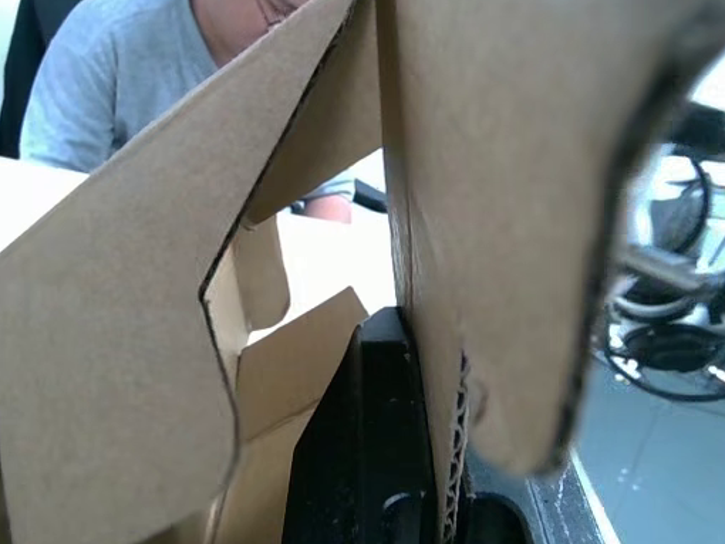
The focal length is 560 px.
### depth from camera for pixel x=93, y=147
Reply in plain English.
It's 76.8 centimeters away.

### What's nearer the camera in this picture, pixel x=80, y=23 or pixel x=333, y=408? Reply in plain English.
Pixel x=333, y=408, by the look of it.

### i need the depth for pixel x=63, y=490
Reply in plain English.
6.0 centimeters from the camera.

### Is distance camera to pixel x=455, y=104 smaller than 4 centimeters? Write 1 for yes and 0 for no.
0

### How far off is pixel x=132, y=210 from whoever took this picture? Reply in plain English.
6.0 centimeters or so.

